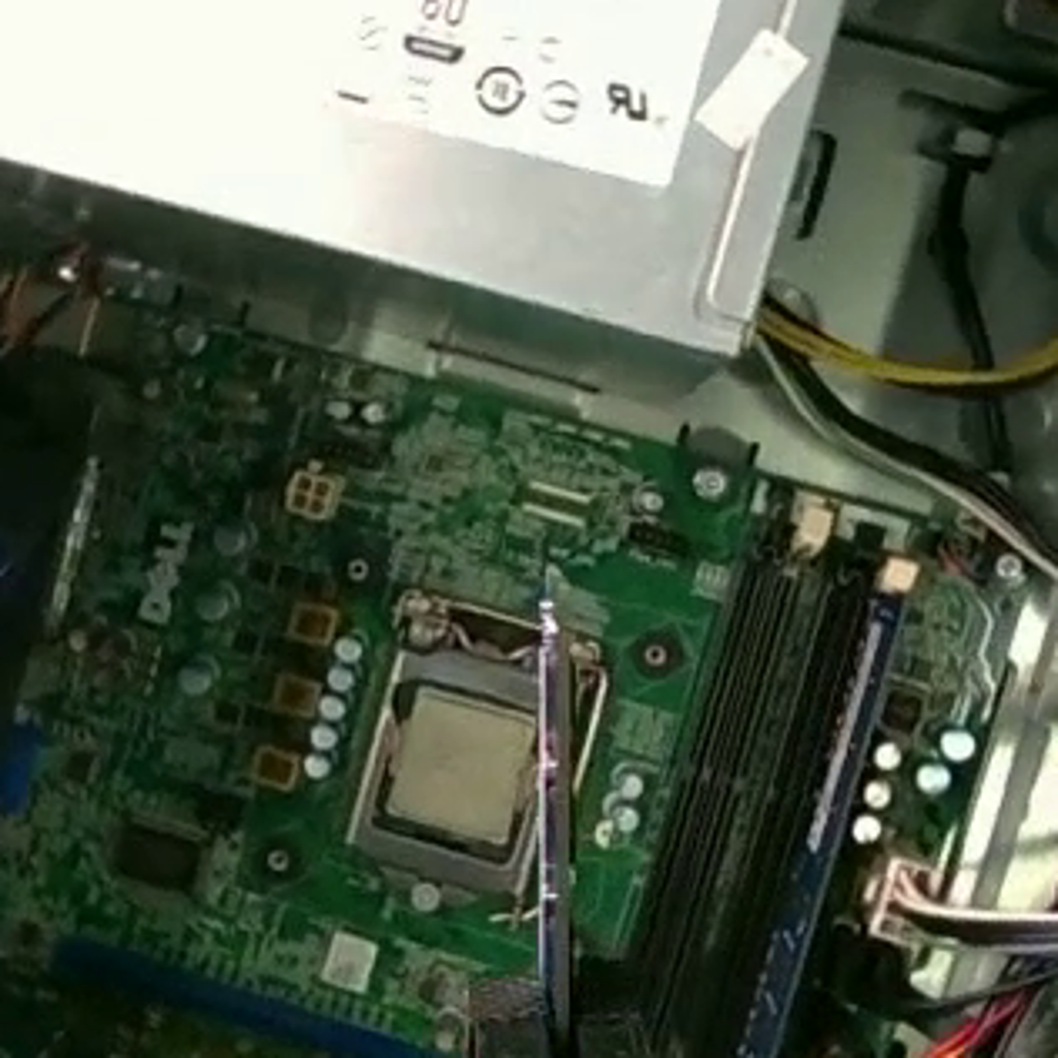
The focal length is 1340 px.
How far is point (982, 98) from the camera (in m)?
0.320
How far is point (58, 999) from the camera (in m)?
0.304
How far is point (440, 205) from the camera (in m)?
0.181
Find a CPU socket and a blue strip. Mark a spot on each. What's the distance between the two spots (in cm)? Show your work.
CPU socket: at (440, 815), depth ≈ 31.9 cm
Blue strip: at (92, 962), depth ≈ 32.6 cm
Offset in the image plane ≈ 9.4 cm
Depth offset = 32.6 − 31.9 = 0.7 cm
Straight-line distance = √(offset in the image plane² + depth offset²) = √(9.4² + 0.7²) = 9.4 cm
